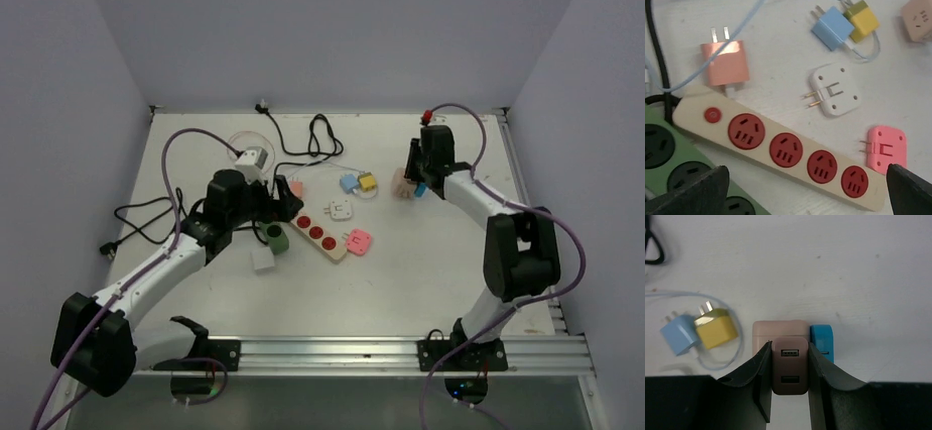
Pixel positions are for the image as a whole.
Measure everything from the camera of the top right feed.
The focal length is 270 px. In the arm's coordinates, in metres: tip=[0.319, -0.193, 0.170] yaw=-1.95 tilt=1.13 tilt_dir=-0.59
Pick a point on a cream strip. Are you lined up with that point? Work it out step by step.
Cream strip: at (784, 153)
Where the gripper would land if lowered straight down: (752, 179)
Offset right in the picture: about 0.025 m
Offset up in the picture: about 0.026 m
Picture right, in the arm's axes = (cos(yaw), sin(yaw)) = (cos(-1.95), sin(-1.95)) = (-0.370, -0.929)
Picture up, in the arm's axes = (-sin(yaw), cos(yaw)) = (0.929, -0.370)
Move = offset right * picture right + offset up * picture up = 0.025 * (-0.370, -0.929) + 0.026 * (0.929, -0.370) = (0.015, -0.033) m
Target = tip + move = (0.319, -0.193) + (0.015, -0.033) = (0.334, -0.226) m
Distance to move = sqrt(0.015^2 + (-0.033)^2) = 0.036 m
Lined up (within 0.02 m)? 0.036 >= 0.02, so no
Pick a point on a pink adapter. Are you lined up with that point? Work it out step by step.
Pink adapter: at (886, 149)
Where the gripper would land if lowered straight down: (752, 179)
Offset right in the picture: about 0.170 m
Offset up in the picture: about 0.041 m
Picture right, in the arm's axes = (cos(yaw), sin(yaw)) = (cos(-1.95), sin(-1.95)) = (-0.370, -0.929)
Picture up, in the arm's axes = (-sin(yaw), cos(yaw)) = (0.929, -0.370)
Move = offset right * picture right + offset up * picture up = 0.170 * (-0.370, -0.929) + 0.041 * (0.929, -0.370) = (-0.025, -0.173) m
Target = tip + move = (0.319, -0.193) + (-0.025, -0.173) = (0.294, -0.366) m
Distance to move = sqrt((-0.025)^2 + (-0.173)^2) = 0.175 m
Lined up (within 0.02 m)? 0.175 >= 0.02, so no
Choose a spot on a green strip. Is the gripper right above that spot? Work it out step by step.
Green strip: at (667, 163)
Where the gripper would land if lowered straight down: (752, 179)
Offset right in the picture: about -0.078 m
Offset up in the picture: about 0.009 m
Picture right, in the arm's axes = (cos(yaw), sin(yaw)) = (cos(-1.95), sin(-1.95)) = (-0.370, -0.929)
Picture up, in the arm's axes = (-sin(yaw), cos(yaw)) = (0.929, -0.370)
Move = offset right * picture right + offset up * picture up = -0.078 * (-0.370, -0.929) + 0.009 * (0.929, -0.370) = (0.037, 0.069) m
Target = tip + move = (0.319, -0.193) + (0.037, 0.069) = (0.356, -0.124) m
Distance to move = sqrt(0.037^2 + 0.069^2) = 0.078 m
Lined up (within 0.02 m)? 0.078 >= 0.02, so no
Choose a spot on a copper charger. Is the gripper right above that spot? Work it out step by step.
Copper charger: at (726, 63)
Where the gripper would land if lowered straight down: (752, 179)
Offset right in the picture: about -0.040 m
Offset up in the picture: about 0.112 m
Picture right, in the arm's axes = (cos(yaw), sin(yaw)) = (cos(-1.95), sin(-1.95)) = (-0.370, -0.929)
Picture up, in the arm's axes = (-sin(yaw), cos(yaw)) = (0.929, -0.370)
Move = offset right * picture right + offset up * picture up = -0.040 * (-0.370, -0.929) + 0.112 * (0.929, -0.370) = (0.119, -0.004) m
Target = tip + move = (0.319, -0.193) + (0.119, -0.004) = (0.438, -0.197) m
Distance to move = sqrt(0.119^2 + (-0.004)^2) = 0.119 m
Lined up (within 0.02 m)? 0.119 >= 0.02, so no
